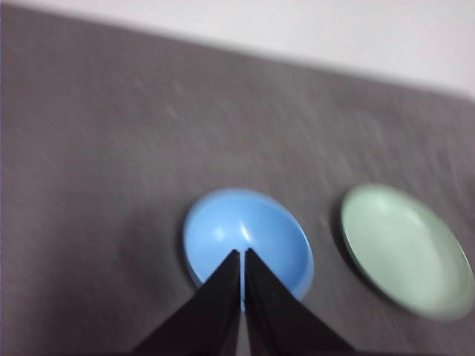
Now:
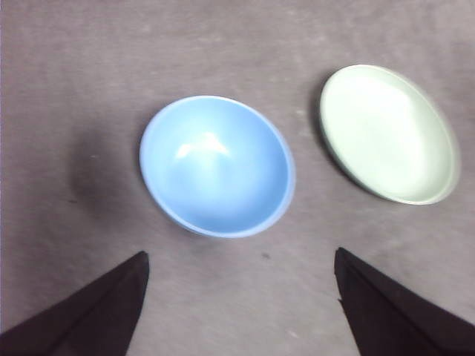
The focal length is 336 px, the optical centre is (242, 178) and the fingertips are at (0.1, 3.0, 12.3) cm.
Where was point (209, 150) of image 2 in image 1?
[242, 240]
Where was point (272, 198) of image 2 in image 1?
[291, 285]
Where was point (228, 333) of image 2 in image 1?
out of view
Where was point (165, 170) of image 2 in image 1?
[203, 249]
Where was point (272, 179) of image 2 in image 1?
[293, 271]
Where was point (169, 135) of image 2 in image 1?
[210, 222]
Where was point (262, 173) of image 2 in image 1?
[285, 264]
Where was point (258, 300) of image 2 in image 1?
out of view
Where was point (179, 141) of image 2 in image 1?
[217, 229]
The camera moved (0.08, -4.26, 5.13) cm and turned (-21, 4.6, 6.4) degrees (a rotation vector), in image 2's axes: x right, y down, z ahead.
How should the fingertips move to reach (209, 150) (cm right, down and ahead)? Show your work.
In image 1: (242, 240)
Lens distortion: small
With the camera's turn undone = (242, 240) rotated by (21, -4.6, -6.4) degrees = (215, 117)
Shift in y = 117 - 150 = -33 px
Pixels from centre = 117 - 178 = -61 px
Depth = (focal length × move down - pixels from centre × move ahead) / shift = (336 × (-4.26) - (-61) × 5.13) / (-33) = (-1431.36 - (-312.93)) / (-33) = -1118.43 / (-33) = 33.9 cm
Right of the camera = (x - centre x) × depth / focal length = (209 - 242) × 33.9 / 336 = -3.3 cm
Down from the camera = (y - centre y) × depth / focal length = (150 - 178) × 33.9 / 336 = -2.8 cm
From the fingertips = (right, down, depth) - fingertips = (-3.3, -2.8, 33.9) - (0.1, 3.0, 12.3) = (-3.4, -5.8, 21.6) cm
Would closing now pinch that exact spot? no
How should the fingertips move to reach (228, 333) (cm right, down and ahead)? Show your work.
In image 1: out of view, so can't triangulate
Depth ≈ 29.5 cm
Right of the camera = (x - centre x) × depth / focal length = (228 - 242) × 29.5 / 336 = -1.2 cm
Down from the camera = (y - centre y) × depth / focal length = (333 - 178) × 29.5 / 336 = 13.6 cm
From the fingertips = (right, down, depth) - fingertips = (-1.2, 13.6, 29.5) - (0.1, 3.0, 12.3) = (-1.3, 10.6, 17.2) cm
Would closing now pinch that exact spot? no
